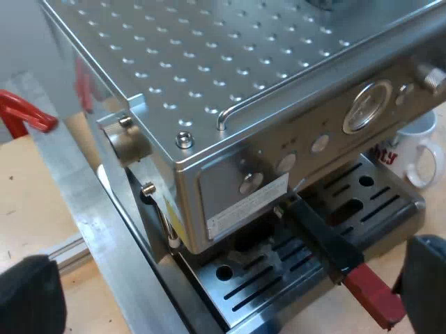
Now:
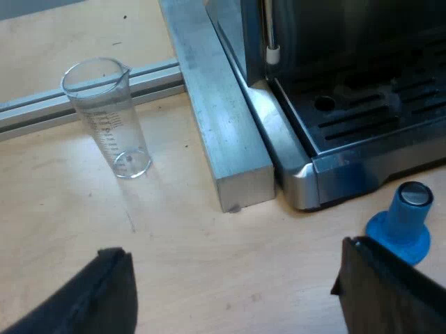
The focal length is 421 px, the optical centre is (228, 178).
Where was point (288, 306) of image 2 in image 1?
out of view
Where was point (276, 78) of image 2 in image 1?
[180, 253]
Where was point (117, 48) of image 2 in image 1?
[12, 216]
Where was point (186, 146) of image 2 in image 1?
[110, 321]
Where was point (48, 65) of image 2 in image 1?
out of view
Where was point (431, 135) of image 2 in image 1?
[307, 288]
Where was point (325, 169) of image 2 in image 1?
out of view
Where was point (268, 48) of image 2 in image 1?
[169, 238]
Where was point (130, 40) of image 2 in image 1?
[24, 204]
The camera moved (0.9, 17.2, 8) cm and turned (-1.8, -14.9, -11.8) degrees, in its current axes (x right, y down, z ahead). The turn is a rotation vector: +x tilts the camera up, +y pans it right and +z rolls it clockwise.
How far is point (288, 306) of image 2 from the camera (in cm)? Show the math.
Same point in image 1: out of view, so can't triangulate
Estimated depth ≈ 33.8 cm
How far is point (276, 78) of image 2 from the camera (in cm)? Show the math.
Same point in image 1: (180, 253)
Lens distortion: small
With the camera's turn undone = (180, 253) rotated by (1.8, 14.9, 11.8) degrees = (276, 239)
Shift in y = 239 − 78 = 161 px
Pixels from centre = 239 − 178 = 61 px
Depth = (focal length × move down − pixels from centre × move ahead) ÷ shift = (421 × 17.2 − 61 × 8) ÷ 161 = (7241.2 − 488) ÷ 161 = 6753.2 ÷ 161 = 41.9 cm
